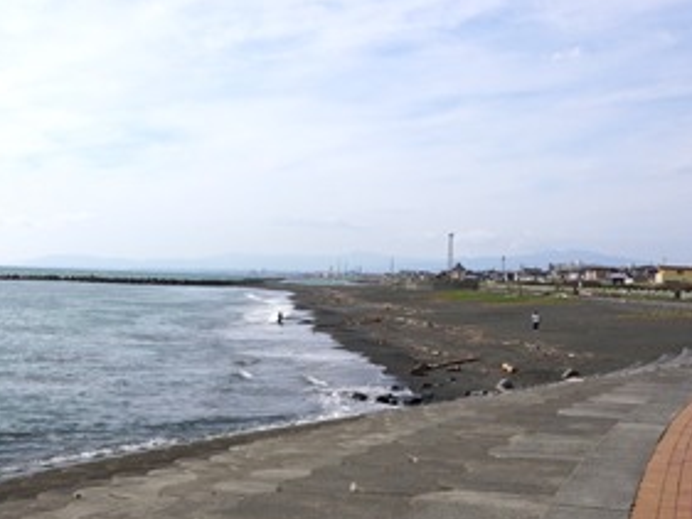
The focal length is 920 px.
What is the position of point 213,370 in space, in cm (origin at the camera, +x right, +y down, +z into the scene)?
(-471, 387, 3201)

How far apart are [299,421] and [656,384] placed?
716 centimetres

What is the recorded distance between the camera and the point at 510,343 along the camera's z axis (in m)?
39.4

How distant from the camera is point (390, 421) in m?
15.9

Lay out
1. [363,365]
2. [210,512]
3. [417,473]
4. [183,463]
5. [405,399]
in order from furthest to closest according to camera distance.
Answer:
[363,365]
[405,399]
[183,463]
[417,473]
[210,512]

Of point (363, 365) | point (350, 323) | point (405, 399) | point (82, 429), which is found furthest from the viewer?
point (350, 323)

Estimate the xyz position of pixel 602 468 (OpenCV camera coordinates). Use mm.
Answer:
(2687, 2237, 10572)

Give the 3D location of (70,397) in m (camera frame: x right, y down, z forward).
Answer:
(-7.66, 3.84, 24.92)

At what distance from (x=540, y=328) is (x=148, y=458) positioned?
3358 cm

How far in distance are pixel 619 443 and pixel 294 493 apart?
4367 mm

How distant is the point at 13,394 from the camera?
25098 millimetres

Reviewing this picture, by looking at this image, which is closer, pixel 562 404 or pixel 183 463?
pixel 183 463

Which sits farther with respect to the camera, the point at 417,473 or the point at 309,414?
the point at 309,414

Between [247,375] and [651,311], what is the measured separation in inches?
1283

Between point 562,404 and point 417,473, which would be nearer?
point 417,473

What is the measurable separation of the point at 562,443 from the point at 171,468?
5.16m

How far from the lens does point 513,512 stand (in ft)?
28.9

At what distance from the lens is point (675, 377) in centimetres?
1997

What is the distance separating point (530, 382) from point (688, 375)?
21.6ft

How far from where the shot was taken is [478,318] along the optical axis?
57332 mm

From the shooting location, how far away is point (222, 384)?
27.9 metres

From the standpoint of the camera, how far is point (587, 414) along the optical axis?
1486 centimetres

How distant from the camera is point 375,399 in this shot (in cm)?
2445
